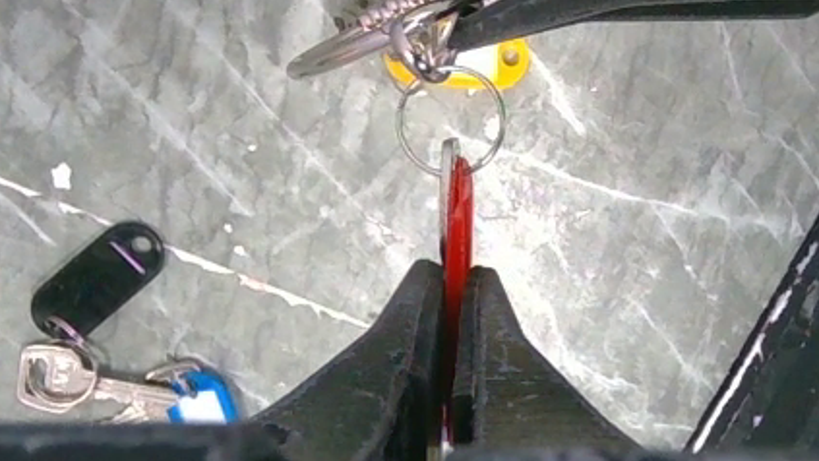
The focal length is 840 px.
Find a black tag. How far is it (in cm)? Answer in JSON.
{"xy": [101, 279], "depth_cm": 27.3}
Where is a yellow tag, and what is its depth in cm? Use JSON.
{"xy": [506, 72], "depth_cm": 28.7}
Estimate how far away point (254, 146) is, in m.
0.28
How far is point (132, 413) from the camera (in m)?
0.29
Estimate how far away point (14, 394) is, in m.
0.28
